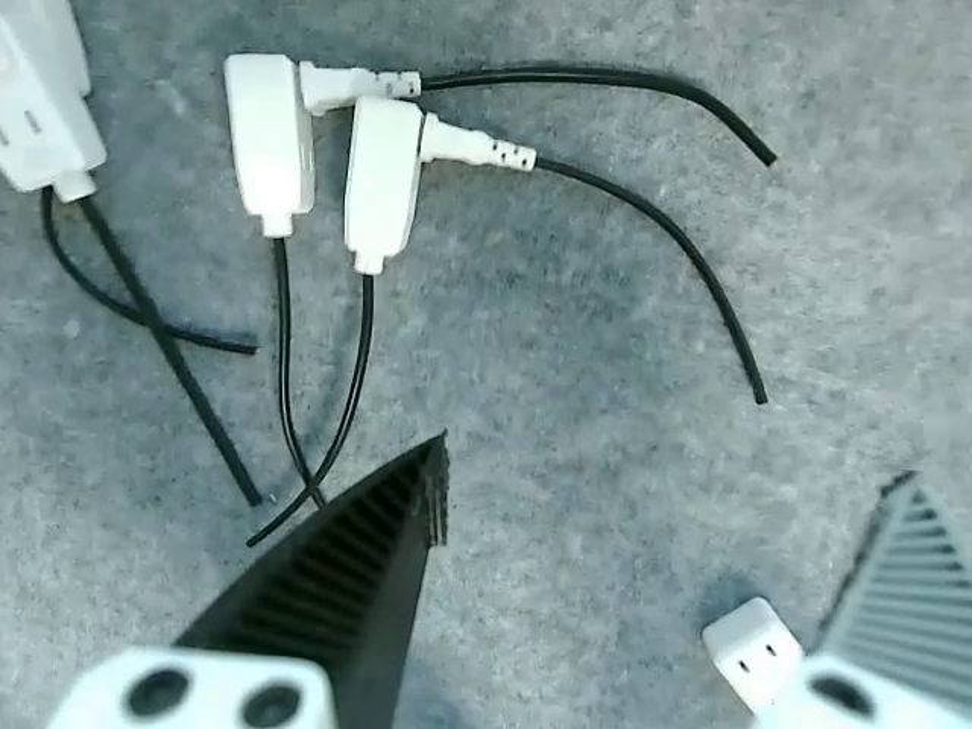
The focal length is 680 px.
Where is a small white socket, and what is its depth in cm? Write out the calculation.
Location: (752, 655)
Endpoints: (723, 675), (788, 627)
Size in the image = sqrt((788 - 723)^2 + (675 - 627)^2) = 81 px
Real size: about 2.8 cm
Distance = focal length * real size / size in the image = 680 * 2.8 / 81 = 23.5 cm
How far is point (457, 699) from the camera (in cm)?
25.9
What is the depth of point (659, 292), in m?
0.219
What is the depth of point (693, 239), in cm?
21.5
